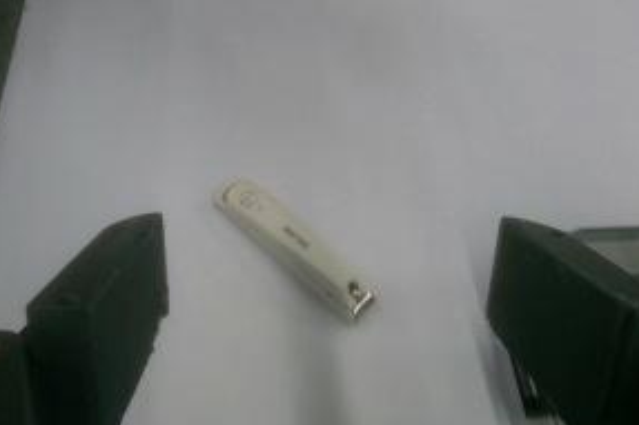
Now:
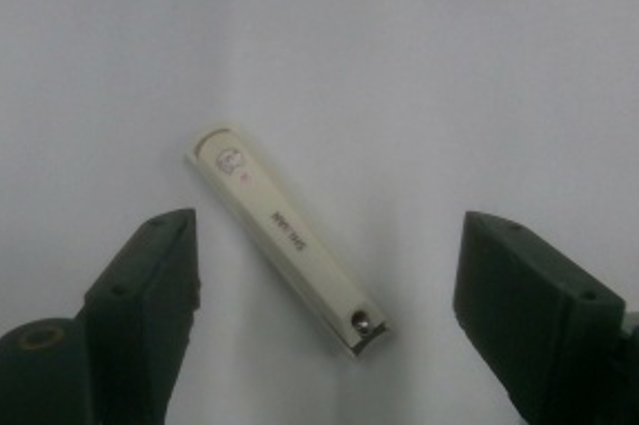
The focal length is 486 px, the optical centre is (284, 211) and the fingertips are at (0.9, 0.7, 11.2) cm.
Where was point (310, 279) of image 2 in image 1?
[314, 263]
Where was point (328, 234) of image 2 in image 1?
[333, 235]
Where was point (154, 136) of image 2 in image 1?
[189, 191]
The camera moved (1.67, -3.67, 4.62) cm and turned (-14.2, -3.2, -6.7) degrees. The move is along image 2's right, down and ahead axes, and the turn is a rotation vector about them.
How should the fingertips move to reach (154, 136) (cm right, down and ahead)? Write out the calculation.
Same point in image 1: (189, 191)
Lens distortion: small
Corrected for the turn = (189, 191) rotated by (14.2, 3.2, 6.7) degrees = (224, 58)
Parallax in y = 58 - 136 = -78 px
Pixels from centre = 58 - 211 = -153 px
Depth = (focal length * move down - pixels from centre * move ahead) / parallax = (486 * (-3.67) - (-153) * 4.62) / (-78) = (-1783.62 - (-706.86)) / (-78) = -1076.76 / (-78) = 13.8 cm
Right of the camera = (x - centre x) * depth / focal length = (154 - 284) * 13.8 / 486 = -3.7 cm
Down from the camera = (y - centre y) * depth / focal length = (136 - 211) * 13.8 / 486 = -2.1 cm
From the fingertips = (right, down, depth) - fingertips = (-3.7, -2.1, 13.8) - (0.9, 0.7, 11.2) = (-4.6, -2.8, 2.6) cm
Between the fingers? no
